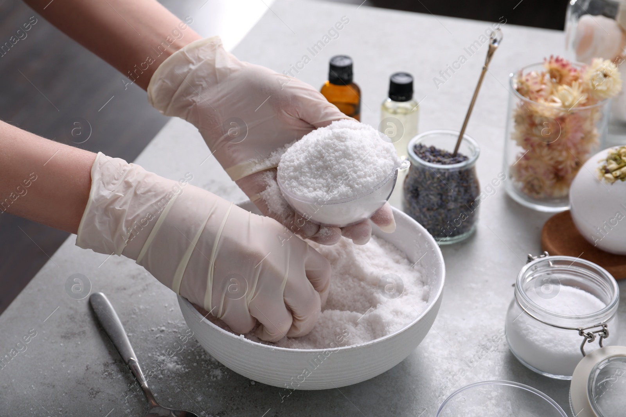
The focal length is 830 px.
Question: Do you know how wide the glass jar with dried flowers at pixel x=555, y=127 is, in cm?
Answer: Looks like 9.0 cm.

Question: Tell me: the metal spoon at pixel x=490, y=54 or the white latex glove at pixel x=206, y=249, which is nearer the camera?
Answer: The closer one is the white latex glove.

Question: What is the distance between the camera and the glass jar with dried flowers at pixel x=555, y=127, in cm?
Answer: Depth: 73.1 cm.

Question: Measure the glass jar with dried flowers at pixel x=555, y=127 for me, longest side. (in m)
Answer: 0.137 m or so.

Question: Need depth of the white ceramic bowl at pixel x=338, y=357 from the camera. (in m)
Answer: That's 0.559 m.

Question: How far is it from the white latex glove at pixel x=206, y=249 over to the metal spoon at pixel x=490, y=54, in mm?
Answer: About 298 mm apart.

